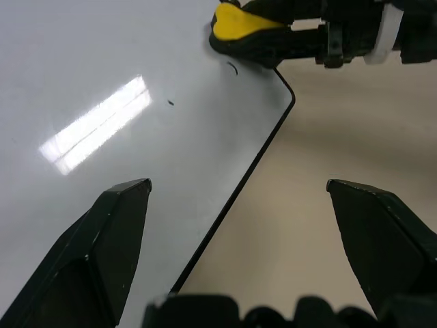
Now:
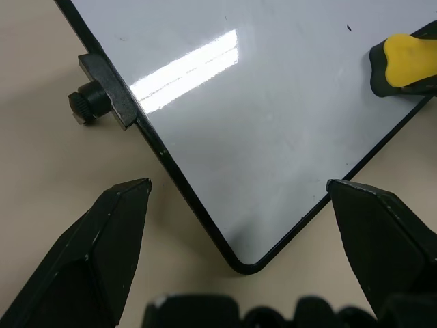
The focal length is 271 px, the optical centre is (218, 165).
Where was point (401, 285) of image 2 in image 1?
on the gripper
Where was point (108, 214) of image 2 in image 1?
on the gripper
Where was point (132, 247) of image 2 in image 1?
on the gripper
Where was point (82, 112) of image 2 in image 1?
out of view
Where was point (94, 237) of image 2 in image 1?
on the gripper
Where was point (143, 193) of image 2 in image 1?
on the gripper
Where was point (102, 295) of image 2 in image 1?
on the gripper
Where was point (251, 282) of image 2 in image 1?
out of view
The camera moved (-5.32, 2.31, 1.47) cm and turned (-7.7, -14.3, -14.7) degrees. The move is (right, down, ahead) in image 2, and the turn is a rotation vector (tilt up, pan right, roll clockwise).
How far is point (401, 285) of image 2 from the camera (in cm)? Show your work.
Match in image 1: it moves with the camera, so can't triangulate
Depth ≈ 6.5 cm
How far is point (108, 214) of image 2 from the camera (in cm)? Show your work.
Match in image 1: it moves with the camera, so can't triangulate
Depth ≈ 6.8 cm
